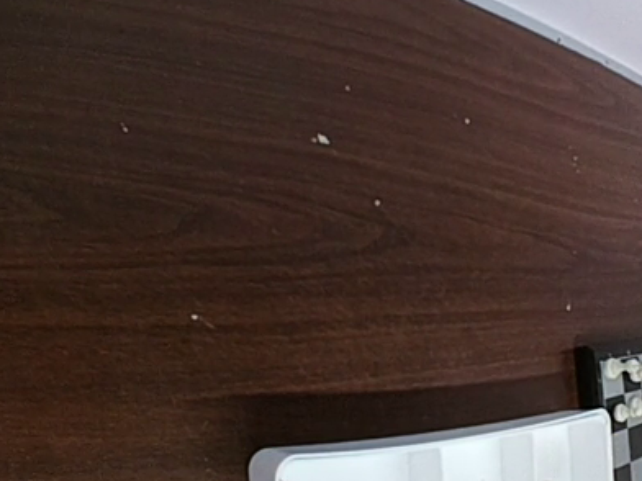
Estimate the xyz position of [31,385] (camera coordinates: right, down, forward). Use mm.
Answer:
(-143, 69, 240)

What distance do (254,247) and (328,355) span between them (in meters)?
0.076

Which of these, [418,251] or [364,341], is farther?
[418,251]

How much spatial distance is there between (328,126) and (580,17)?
0.374 metres

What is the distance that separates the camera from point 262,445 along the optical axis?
28.7cm

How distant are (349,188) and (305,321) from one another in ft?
0.305

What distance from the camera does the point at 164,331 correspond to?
279mm

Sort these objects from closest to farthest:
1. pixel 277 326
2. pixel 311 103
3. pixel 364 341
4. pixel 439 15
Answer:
1. pixel 277 326
2. pixel 364 341
3. pixel 311 103
4. pixel 439 15

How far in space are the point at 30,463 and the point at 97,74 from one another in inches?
8.22

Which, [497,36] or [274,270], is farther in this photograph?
[497,36]

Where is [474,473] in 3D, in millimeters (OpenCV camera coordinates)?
(99, 159, 340)

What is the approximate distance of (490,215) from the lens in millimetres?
411

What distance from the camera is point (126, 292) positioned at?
275 mm

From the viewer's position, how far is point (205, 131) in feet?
1.039

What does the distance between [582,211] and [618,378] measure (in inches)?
6.29

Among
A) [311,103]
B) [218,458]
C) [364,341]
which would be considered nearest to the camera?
[218,458]

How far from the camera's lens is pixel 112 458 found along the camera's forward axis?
0.817ft

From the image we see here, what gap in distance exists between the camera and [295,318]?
31.6cm

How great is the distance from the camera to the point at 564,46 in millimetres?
540

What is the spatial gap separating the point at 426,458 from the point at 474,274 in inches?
5.45

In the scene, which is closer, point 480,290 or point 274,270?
point 274,270

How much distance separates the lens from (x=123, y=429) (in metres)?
0.256

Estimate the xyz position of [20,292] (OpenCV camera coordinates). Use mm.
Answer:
(-151, 26, 249)
